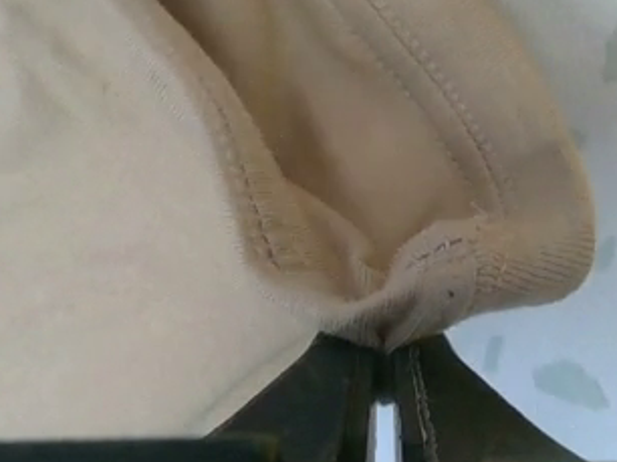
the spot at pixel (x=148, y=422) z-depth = 230 mm
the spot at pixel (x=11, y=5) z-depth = 192 mm
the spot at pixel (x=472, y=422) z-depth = 84 mm
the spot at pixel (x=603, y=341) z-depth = 182 mm
